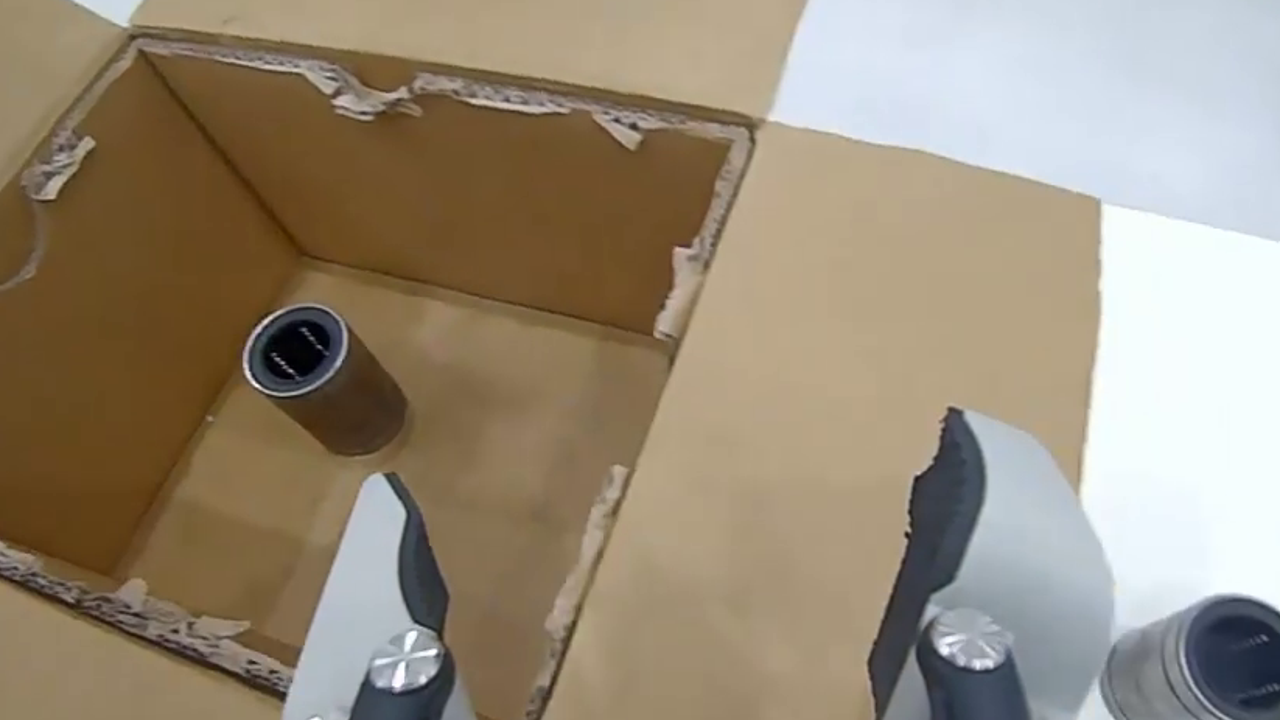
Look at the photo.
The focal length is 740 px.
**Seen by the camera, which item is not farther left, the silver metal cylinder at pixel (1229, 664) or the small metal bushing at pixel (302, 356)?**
the silver metal cylinder

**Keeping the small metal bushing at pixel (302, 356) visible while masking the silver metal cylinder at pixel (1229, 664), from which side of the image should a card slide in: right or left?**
right

